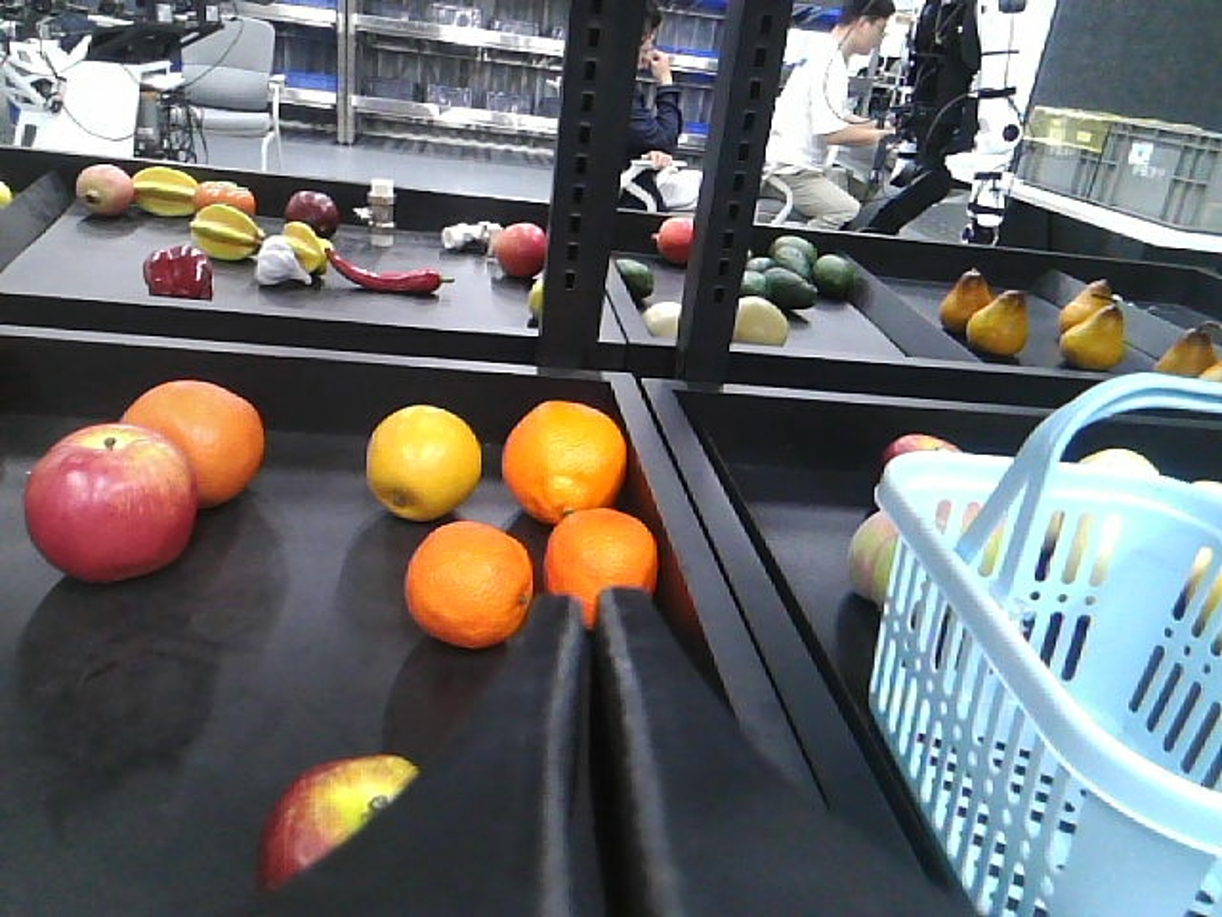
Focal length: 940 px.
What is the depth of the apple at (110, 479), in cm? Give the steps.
Real span ≈ 9.7 cm
Opposite edges: (110, 423), (110, 581)
Span in pixels = 581 - 423 = 158 px
Distance from the camera = focal length × real span / span in pixels = 940 × 9.7 / 158 = 57.7 cm
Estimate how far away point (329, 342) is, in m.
0.898
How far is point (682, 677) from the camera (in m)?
0.095
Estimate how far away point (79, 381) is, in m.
0.781
